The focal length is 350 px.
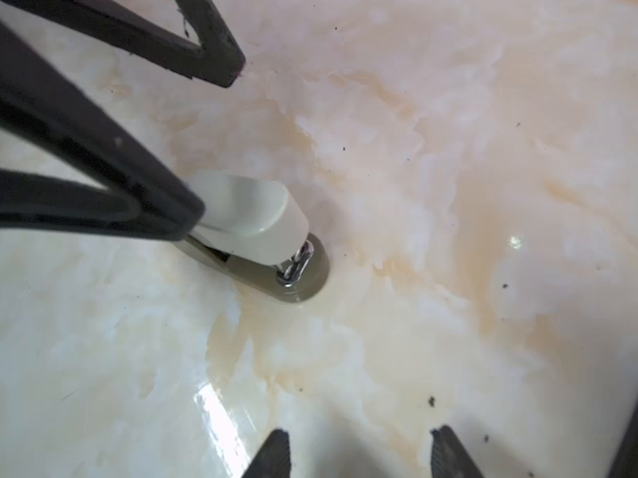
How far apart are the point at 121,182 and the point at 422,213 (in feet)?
0.350

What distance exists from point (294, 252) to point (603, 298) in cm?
10.6

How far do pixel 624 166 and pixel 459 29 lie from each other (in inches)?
4.59

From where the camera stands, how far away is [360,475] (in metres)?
0.105

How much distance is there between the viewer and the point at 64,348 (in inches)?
6.13

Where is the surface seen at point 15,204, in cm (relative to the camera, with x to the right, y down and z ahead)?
(-6.1, -0.6, 7.9)

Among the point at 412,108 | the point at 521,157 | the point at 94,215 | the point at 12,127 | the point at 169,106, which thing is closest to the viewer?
the point at 12,127

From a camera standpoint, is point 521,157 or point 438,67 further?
point 438,67

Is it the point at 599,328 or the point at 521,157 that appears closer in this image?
the point at 599,328

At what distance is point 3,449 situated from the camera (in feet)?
0.462

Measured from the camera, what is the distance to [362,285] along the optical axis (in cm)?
13.5

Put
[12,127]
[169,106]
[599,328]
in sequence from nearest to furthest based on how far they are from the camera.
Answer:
[12,127], [599,328], [169,106]

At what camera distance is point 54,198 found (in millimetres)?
82

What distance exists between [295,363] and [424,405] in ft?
0.153

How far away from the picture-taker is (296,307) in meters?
0.137

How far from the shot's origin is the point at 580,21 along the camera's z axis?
176 mm

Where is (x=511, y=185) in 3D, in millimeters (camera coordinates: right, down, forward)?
(81, -21, 139)

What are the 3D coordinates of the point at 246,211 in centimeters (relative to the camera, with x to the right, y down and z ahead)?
(-2.1, -0.8, 11.2)

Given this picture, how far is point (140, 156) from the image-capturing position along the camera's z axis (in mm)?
77

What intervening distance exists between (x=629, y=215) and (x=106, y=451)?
0.207 metres

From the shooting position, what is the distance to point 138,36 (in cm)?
13.6

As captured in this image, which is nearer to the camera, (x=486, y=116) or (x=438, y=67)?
(x=486, y=116)

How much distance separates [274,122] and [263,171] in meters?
0.032
